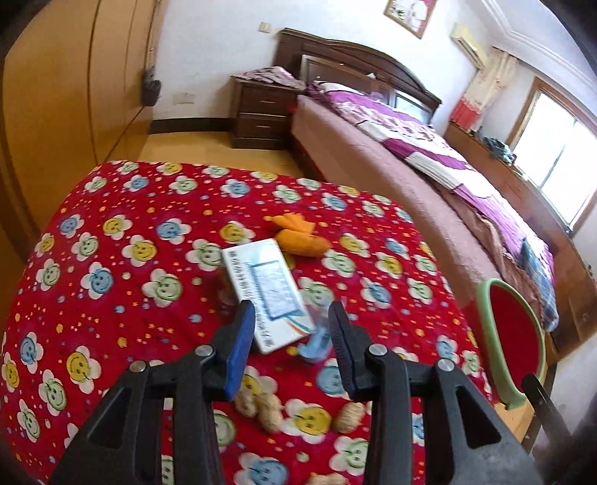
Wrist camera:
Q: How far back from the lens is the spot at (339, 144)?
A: 109.8 centimetres
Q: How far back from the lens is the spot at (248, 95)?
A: 128.0 centimetres
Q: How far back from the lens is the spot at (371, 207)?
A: 36.8 centimetres
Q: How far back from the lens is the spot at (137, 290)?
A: 16.7 centimetres
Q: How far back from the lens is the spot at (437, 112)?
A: 227.4 centimetres
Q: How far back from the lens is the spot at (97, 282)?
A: 15.4 centimetres
